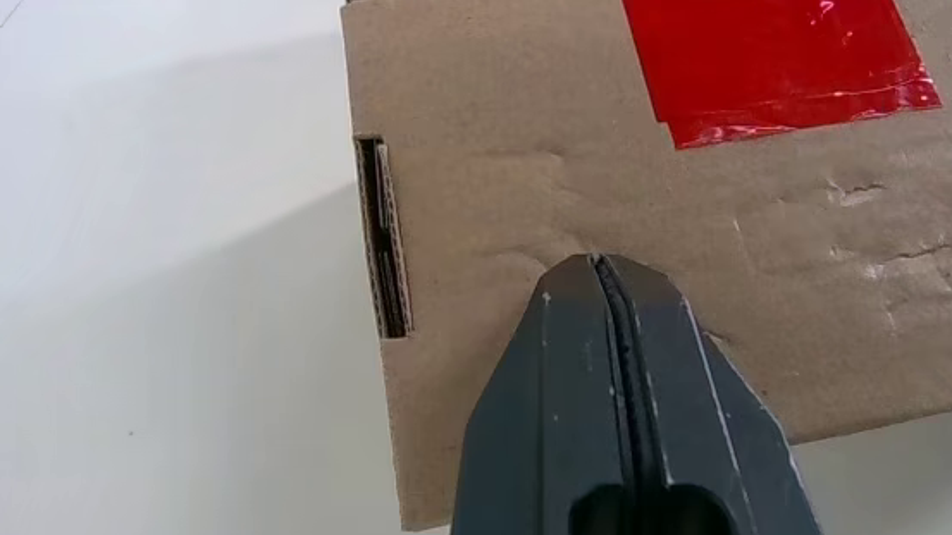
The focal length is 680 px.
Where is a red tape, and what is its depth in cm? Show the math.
Position in the image: (766, 19)
Edges: (637, 55), (895, 6)
Size in pixels = √((895 - 637)² + (55 - 6)²) = 263 px
Physical size ≈ 4.5 cm
Depth = focal length · physical size / size in pixels = 680 · 4.5 / 263 = 11.6 cm
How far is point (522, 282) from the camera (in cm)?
10.2
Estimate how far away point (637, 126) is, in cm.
10.9
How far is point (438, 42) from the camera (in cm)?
11.5
